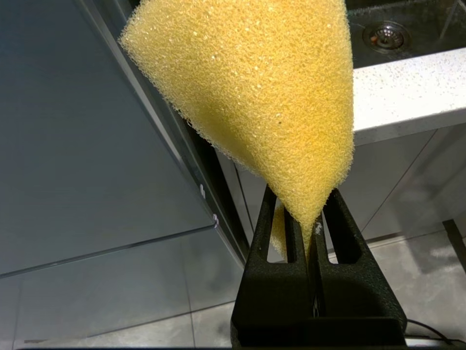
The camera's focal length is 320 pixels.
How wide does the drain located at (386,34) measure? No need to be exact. 11 cm
